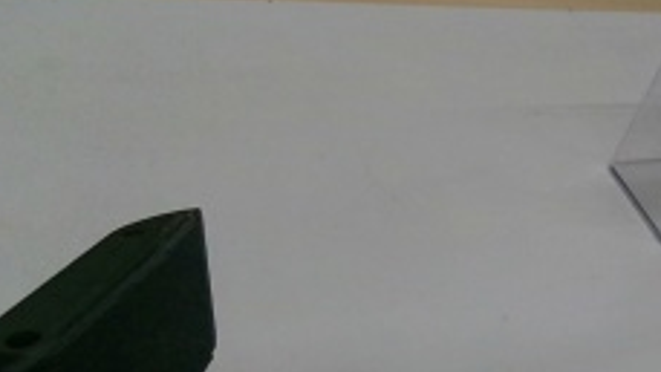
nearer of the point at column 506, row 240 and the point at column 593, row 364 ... The point at column 593, row 364
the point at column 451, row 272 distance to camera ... 235 mm
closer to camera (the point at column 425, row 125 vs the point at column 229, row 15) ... The point at column 425, row 125
